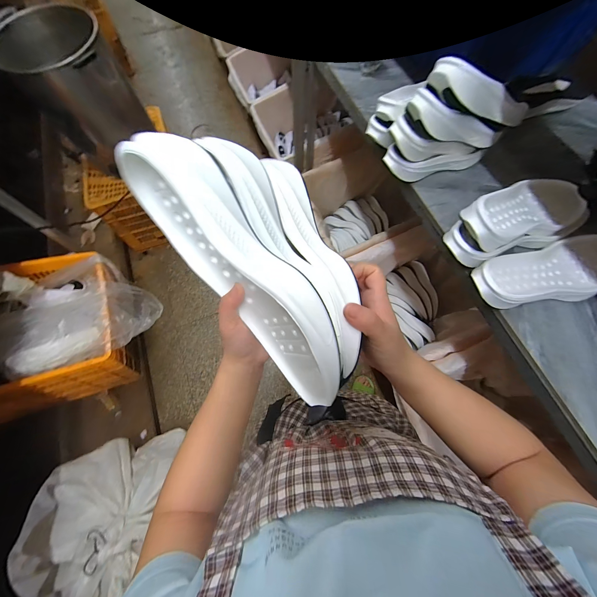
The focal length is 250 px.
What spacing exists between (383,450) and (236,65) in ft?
6.853

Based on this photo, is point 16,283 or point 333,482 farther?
point 16,283

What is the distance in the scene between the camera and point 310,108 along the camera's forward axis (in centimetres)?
98.2

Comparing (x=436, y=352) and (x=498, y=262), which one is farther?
(x=436, y=352)

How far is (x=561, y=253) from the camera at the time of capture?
49.6 centimetres

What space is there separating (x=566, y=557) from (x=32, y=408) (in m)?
1.520

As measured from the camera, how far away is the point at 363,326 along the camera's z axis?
23.3cm

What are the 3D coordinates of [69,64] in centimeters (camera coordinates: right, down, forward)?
(-83.5, -85.3, 92.2)

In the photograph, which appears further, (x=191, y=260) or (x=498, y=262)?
(x=498, y=262)

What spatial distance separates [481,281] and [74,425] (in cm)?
163.3

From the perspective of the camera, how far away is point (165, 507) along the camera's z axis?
28.2cm

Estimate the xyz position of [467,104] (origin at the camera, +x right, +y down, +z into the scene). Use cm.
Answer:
(28.2, -32.5, 42.2)

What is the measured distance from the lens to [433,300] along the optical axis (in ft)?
3.781

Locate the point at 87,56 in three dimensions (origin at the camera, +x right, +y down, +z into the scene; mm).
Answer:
(-767, -880, 920)

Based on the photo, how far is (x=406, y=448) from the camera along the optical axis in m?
0.240

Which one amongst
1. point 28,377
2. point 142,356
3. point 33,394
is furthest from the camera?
point 142,356

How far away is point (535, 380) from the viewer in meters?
0.450

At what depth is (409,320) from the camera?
3.905 ft

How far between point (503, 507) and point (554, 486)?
0.117 metres

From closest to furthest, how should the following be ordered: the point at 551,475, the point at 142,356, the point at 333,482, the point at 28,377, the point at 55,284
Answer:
the point at 333,482, the point at 551,475, the point at 28,377, the point at 55,284, the point at 142,356

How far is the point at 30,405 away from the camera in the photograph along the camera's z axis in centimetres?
98.1

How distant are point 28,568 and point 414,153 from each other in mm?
1603

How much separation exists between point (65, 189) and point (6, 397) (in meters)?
1.558
